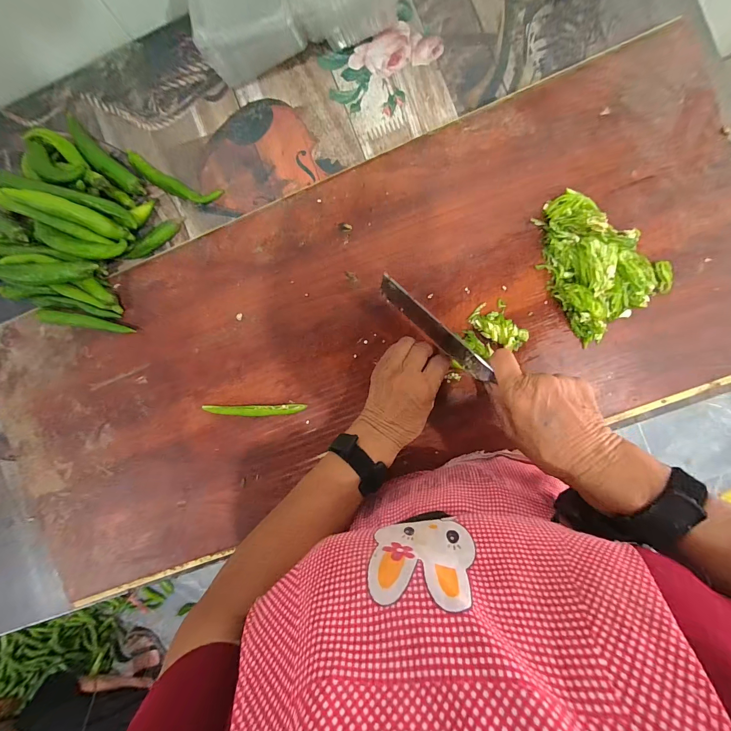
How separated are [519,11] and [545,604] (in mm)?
602

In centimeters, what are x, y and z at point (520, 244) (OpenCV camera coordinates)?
(18.5, -14.5, 38.4)

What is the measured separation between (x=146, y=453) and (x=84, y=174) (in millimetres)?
356

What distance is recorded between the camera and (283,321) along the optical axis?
1.345 feet

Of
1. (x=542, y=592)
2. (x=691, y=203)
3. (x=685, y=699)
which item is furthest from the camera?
(x=691, y=203)

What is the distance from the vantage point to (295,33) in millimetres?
365

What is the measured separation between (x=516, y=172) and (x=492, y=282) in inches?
5.12

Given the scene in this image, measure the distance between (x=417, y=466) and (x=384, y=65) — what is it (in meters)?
0.51

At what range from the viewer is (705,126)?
0.36 meters

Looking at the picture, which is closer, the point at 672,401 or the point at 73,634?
the point at 672,401

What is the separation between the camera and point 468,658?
0.464 feet

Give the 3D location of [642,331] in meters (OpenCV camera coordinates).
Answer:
(0.324, -0.040, 0.377)

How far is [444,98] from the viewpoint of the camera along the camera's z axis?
15.77 inches

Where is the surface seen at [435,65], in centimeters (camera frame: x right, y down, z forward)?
(8.7, -37.4, 40.1)

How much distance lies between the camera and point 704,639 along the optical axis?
0.472 ft

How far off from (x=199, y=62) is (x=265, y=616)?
2.061ft

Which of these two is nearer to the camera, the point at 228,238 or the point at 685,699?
the point at 685,699

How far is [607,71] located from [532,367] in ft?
1.14

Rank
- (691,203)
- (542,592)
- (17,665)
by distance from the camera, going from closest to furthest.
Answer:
(542,592), (691,203), (17,665)

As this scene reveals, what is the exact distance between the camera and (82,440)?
0.44 m

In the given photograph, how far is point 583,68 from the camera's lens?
37.1 centimetres

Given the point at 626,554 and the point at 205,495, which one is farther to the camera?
the point at 205,495

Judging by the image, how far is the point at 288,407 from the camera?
1.344ft
